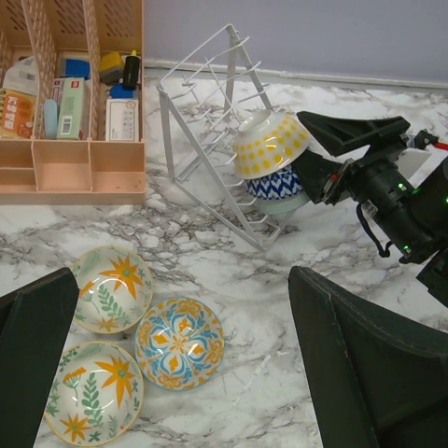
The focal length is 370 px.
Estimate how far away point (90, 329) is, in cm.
47.6
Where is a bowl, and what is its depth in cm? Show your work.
Position in the image: (179, 338)
Edges: (179, 298), (179, 390)
Size in the image = 390 − 298 = 92 px
Actual size ≈ 12.0 cm
Distance = focal length × actual size / size in the image = 370 × 12.0 / 92 = 48.3 cm
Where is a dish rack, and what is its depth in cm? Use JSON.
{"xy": [208, 107], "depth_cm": 70.4}
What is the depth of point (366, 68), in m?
0.774
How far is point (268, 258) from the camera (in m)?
0.609
